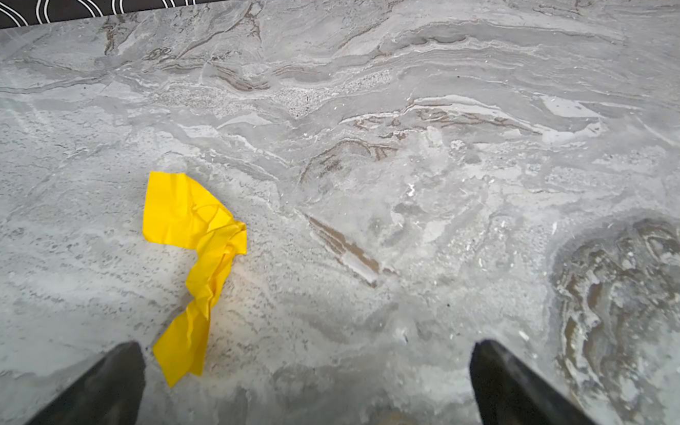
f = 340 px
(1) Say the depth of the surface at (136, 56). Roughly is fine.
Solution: The surface at (136, 56) lies at roughly 28 cm from the camera.
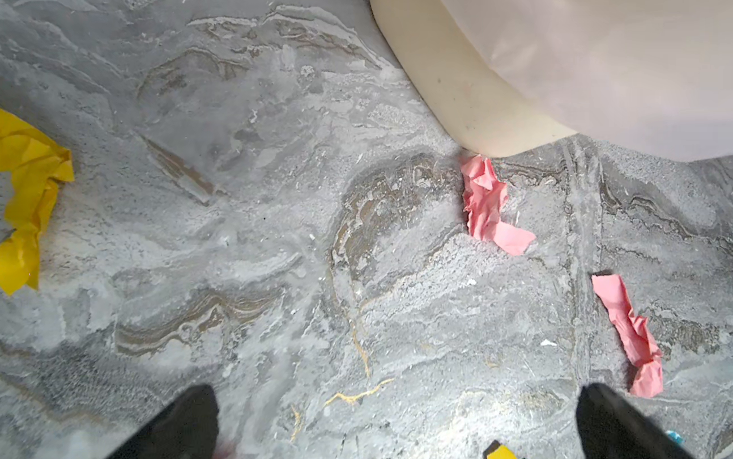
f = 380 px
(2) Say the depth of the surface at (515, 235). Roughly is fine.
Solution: The surface at (515, 235) lies at roughly 28 cm from the camera.
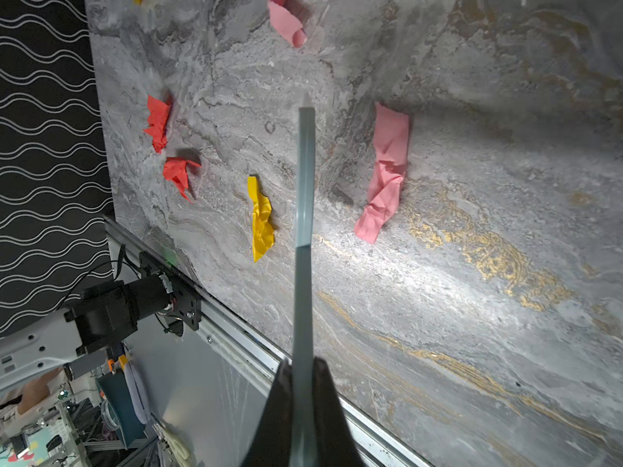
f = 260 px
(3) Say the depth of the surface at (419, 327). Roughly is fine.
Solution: The surface at (419, 327) lies at roughly 22 cm from the camera.
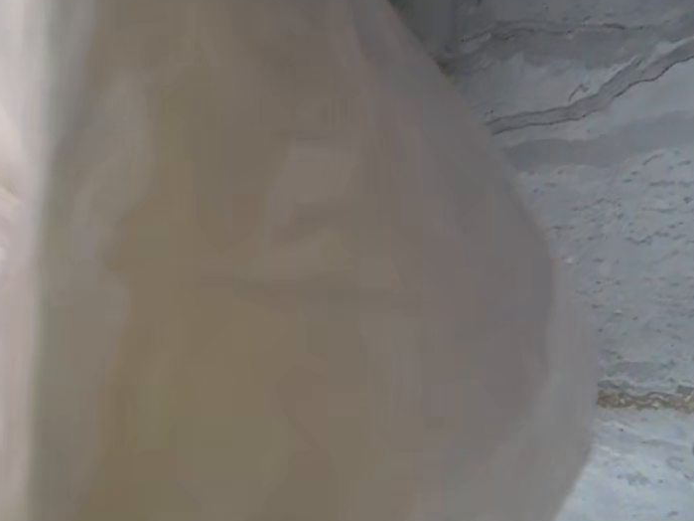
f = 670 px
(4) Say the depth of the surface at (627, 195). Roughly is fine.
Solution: The surface at (627, 195) lies at roughly 29 cm from the camera.
